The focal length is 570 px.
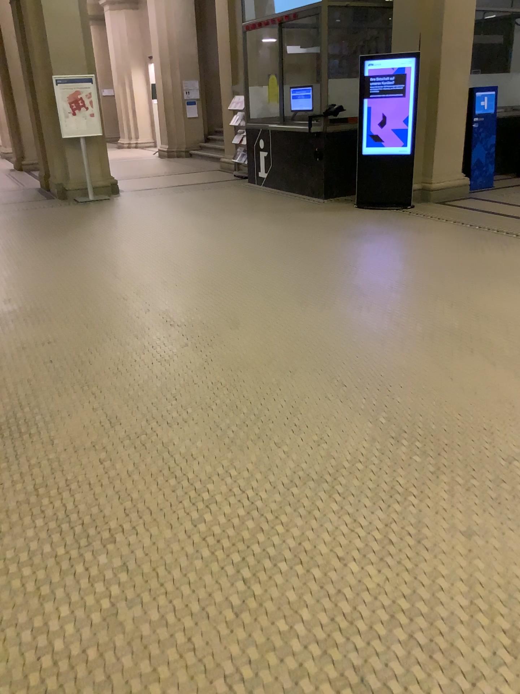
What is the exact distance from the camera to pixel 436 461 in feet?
7.84

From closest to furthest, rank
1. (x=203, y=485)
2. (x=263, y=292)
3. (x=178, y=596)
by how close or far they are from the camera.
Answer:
(x=178, y=596), (x=203, y=485), (x=263, y=292)

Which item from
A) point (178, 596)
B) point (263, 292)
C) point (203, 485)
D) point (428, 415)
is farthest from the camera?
point (263, 292)

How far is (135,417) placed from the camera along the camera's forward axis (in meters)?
2.84

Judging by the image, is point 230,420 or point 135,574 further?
point 230,420

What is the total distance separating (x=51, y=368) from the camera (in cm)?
340

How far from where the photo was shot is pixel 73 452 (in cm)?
257

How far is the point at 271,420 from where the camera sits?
2760mm

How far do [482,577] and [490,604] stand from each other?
105mm

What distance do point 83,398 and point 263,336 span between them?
1200mm

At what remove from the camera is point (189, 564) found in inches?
75.7

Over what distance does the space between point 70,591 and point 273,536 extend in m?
0.69

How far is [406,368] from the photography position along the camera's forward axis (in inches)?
125

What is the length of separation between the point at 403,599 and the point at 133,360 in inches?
86.1

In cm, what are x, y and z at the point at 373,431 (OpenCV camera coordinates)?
(52, 42, 262)

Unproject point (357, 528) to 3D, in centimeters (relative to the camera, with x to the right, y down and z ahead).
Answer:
(35, 67, 204)

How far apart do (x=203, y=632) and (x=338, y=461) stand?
96cm

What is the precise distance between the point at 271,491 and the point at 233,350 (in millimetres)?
1386

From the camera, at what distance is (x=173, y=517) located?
2143mm

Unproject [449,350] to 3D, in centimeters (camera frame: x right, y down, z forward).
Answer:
(113, 6, 339)

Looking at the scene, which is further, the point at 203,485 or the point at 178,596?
the point at 203,485

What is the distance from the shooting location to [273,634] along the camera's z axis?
1.65m

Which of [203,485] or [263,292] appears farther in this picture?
[263,292]
